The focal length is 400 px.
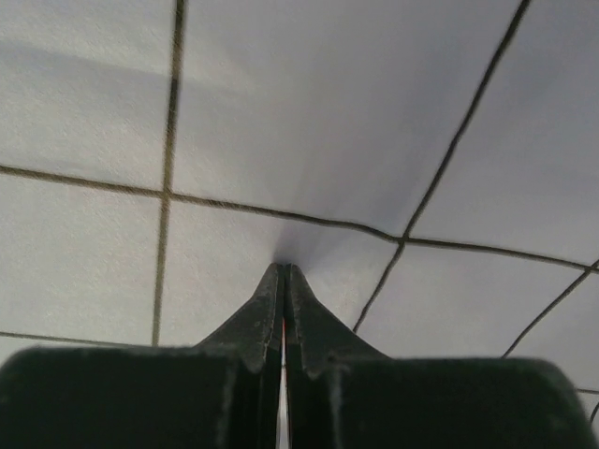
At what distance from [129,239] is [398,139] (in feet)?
0.318

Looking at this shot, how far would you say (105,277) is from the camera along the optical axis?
15.0 centimetres

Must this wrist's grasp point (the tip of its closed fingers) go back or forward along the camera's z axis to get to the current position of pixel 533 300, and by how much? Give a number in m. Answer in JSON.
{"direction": "forward", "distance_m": 0.026}

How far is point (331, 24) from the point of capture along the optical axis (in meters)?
0.104

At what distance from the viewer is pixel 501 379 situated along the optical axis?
0.104 feet

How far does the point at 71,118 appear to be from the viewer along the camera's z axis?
11.4 centimetres

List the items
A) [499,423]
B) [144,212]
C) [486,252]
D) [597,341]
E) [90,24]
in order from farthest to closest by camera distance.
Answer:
[597,341]
[486,252]
[144,212]
[90,24]
[499,423]

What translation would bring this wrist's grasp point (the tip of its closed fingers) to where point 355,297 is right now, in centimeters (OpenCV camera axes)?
(2.8, 1.3, 1.7)

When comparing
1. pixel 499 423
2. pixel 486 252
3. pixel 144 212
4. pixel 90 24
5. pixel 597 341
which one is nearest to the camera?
pixel 499 423

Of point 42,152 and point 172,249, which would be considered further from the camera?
point 172,249

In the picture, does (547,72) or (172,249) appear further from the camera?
(172,249)

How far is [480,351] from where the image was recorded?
19.4 cm

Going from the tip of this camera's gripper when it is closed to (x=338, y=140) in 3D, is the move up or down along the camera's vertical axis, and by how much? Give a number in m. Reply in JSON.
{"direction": "up", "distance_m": 0.042}

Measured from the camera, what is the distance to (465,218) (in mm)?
145

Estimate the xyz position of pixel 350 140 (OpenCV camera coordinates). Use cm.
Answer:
(1.5, -2.6, 12.4)

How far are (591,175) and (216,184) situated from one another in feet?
0.412

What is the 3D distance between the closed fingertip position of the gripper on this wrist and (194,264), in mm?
34

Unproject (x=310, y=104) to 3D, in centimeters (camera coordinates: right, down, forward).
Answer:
(0.3, -3.5, 11.6)

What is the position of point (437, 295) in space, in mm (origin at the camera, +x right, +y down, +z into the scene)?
(57, 29, 169)

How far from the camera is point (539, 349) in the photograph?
196 mm

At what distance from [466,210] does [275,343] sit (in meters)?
0.095

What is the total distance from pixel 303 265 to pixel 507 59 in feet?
0.304

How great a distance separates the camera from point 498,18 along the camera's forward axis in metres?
0.106

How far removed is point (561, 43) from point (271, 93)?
80 mm

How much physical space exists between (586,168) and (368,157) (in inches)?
2.93

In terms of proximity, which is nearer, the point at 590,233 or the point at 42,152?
the point at 42,152

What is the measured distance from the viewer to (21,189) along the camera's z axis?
0.126 m
